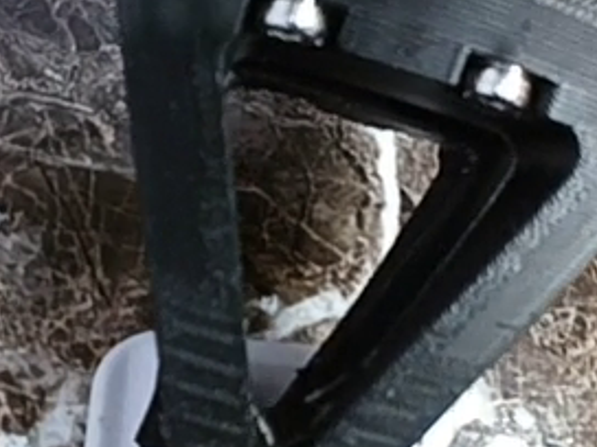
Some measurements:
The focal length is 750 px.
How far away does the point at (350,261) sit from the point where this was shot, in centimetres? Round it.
15 cm
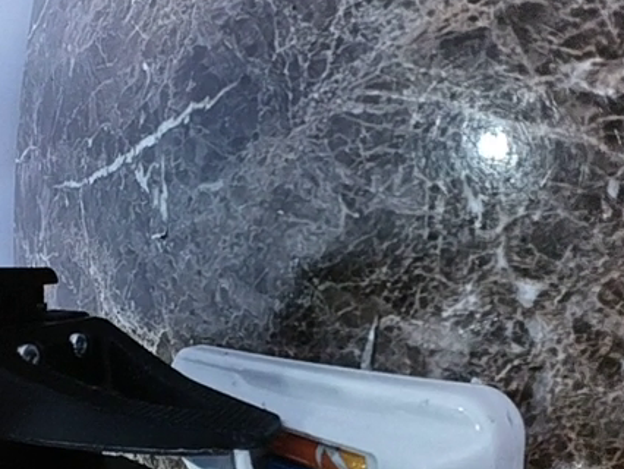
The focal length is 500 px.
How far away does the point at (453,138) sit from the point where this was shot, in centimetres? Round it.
10 cm
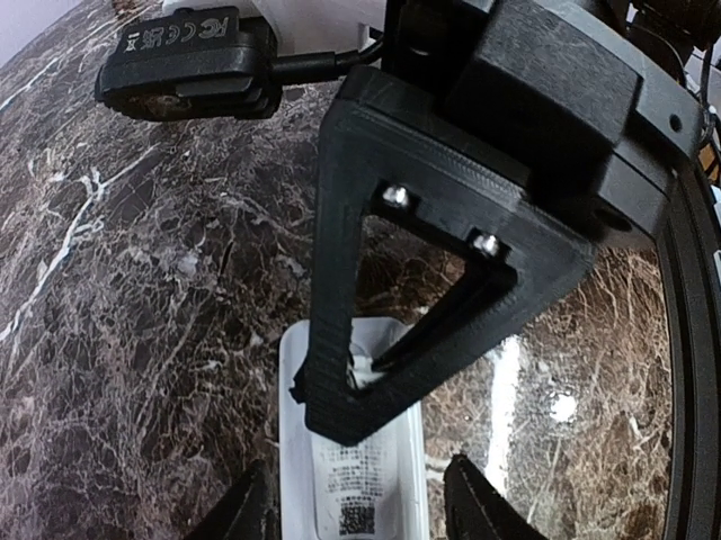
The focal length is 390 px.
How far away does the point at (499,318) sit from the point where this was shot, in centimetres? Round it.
8 cm
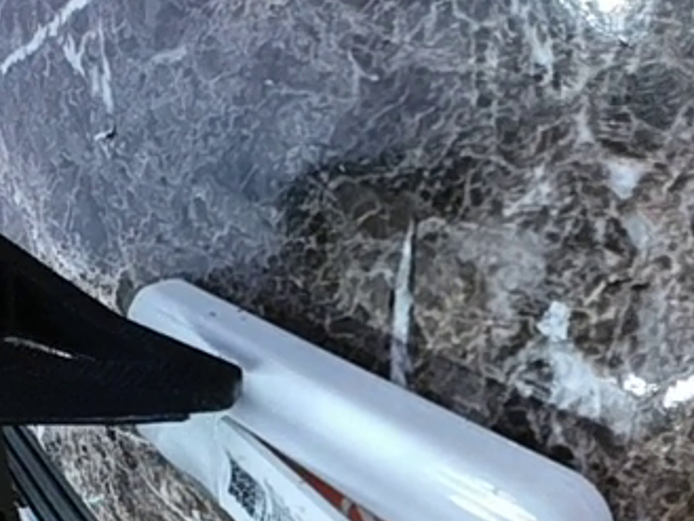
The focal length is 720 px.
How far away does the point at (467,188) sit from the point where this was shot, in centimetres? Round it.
11 cm
